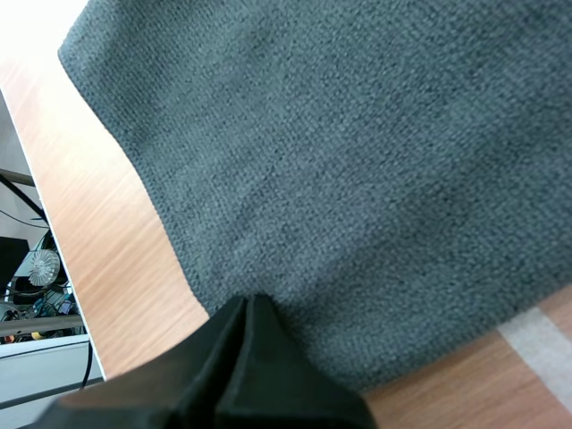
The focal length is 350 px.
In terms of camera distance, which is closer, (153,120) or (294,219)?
(294,219)

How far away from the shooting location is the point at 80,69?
14.8 cm

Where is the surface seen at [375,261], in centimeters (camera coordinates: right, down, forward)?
(2.8, 1.4, 11.1)

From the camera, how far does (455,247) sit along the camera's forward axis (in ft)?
0.345

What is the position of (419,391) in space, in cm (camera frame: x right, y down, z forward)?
(3.8, 5.1, 10.1)

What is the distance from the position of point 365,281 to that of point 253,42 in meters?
0.098

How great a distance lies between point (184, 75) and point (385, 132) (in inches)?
3.27

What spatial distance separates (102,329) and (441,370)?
5.60 inches

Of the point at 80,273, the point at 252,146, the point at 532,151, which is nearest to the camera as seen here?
the point at 532,151

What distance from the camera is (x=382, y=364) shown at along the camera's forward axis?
0.105 m

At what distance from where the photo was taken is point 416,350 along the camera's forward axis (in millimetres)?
103

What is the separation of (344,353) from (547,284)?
2.38 inches

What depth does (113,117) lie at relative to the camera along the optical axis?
0.147 metres

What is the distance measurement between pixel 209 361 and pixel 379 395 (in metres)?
0.064

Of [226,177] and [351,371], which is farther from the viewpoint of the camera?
[226,177]

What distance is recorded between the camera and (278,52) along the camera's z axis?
0.425 feet

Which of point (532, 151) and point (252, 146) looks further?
point (252, 146)

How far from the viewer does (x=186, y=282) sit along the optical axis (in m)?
0.141

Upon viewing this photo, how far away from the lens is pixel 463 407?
95mm

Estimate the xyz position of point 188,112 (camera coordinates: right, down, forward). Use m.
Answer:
(-0.041, -0.043, 0.139)

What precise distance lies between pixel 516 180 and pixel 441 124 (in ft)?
0.091

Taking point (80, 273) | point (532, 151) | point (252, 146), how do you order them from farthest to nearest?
point (80, 273)
point (252, 146)
point (532, 151)

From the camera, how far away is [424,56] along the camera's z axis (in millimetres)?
112
